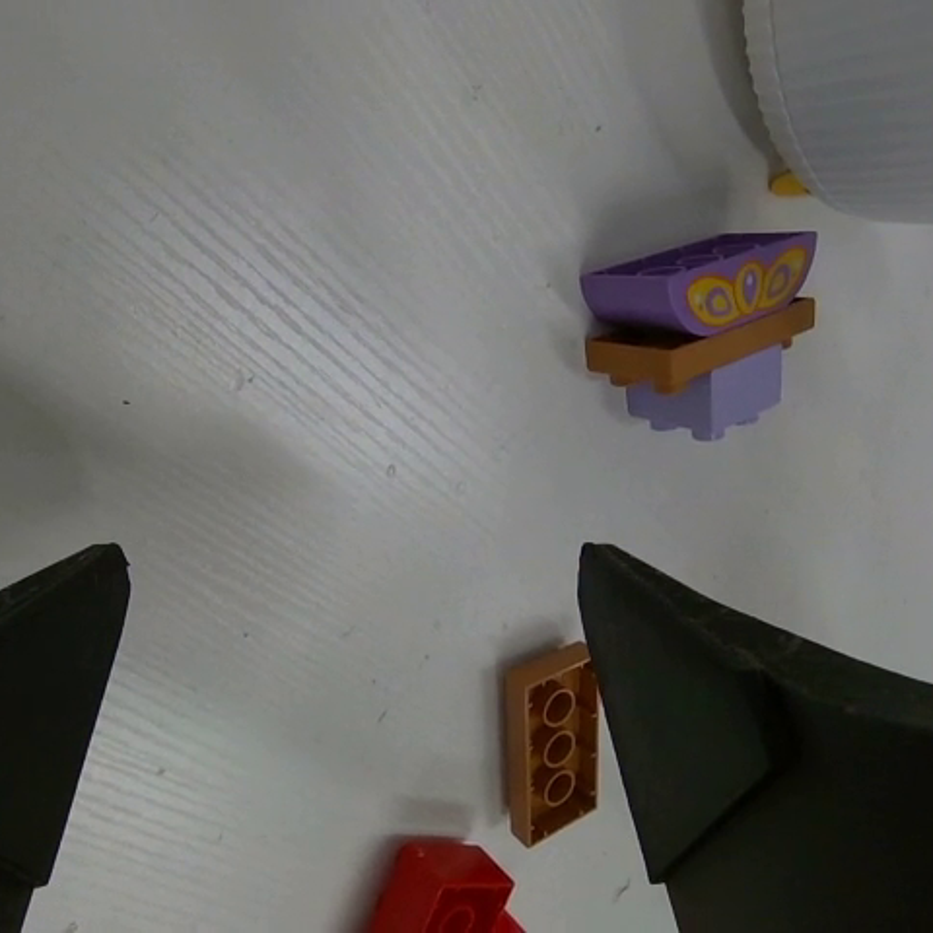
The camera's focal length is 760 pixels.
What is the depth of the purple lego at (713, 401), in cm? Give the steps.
Actual size: about 3.9 cm
Opposite edges: (649, 419), (781, 383)
Size in the image = sqrt((781 - 649)^2 + (419 - 383)^2) = 137 px
Distance = focal length * actual size / size in the image = 760 * 3.9 / 137 = 21.6 cm
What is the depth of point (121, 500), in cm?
16.8
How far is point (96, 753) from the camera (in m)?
0.180
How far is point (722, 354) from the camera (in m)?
0.209
